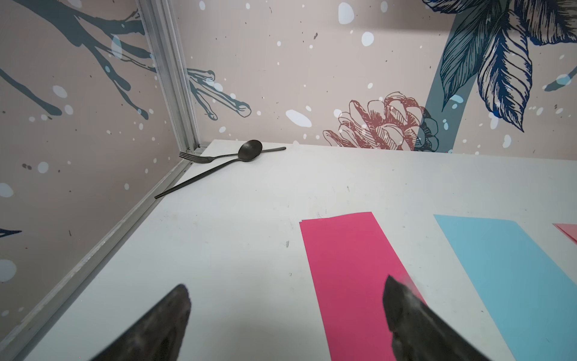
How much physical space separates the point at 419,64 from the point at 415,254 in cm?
36.4

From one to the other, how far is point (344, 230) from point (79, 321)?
0.286 metres

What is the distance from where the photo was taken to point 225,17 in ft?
1.282

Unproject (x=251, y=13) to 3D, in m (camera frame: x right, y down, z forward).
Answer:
(-0.067, -0.290, 0.386)

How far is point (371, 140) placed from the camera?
48.7cm

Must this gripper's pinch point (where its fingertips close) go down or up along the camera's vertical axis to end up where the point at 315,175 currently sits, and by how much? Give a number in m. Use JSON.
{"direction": "up", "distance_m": 0.052}

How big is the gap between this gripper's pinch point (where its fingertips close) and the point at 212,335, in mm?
133

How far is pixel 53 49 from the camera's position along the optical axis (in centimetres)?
24.2

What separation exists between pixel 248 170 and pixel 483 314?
0.350m

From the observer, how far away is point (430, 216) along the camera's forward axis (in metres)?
0.295

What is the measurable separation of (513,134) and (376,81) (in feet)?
1.115

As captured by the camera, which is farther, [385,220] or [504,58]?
[504,58]

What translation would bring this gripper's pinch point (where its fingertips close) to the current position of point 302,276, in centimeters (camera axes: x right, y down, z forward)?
(1.7, 5.2, 12.5)

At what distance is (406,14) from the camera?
37.5 cm

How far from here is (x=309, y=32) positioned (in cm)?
39.7

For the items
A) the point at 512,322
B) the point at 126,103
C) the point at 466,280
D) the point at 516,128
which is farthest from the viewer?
the point at 516,128

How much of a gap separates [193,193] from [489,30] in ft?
1.987

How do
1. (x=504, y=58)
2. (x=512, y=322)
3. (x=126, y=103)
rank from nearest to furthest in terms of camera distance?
(x=512, y=322)
(x=126, y=103)
(x=504, y=58)

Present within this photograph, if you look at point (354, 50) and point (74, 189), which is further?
point (354, 50)

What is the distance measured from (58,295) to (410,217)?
0.445m

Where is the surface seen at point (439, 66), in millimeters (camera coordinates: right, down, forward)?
(310, -210, 411)

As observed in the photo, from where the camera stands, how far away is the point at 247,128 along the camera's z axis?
49.6 cm

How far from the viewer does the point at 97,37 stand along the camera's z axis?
0.955ft

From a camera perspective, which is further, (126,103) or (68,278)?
(126,103)

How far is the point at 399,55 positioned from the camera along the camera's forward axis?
40.7 centimetres

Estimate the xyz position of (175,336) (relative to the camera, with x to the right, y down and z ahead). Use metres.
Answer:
(-0.046, 0.061, 0.083)

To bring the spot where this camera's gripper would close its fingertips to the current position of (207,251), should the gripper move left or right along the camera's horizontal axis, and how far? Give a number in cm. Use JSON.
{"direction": "left", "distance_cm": 9.6}
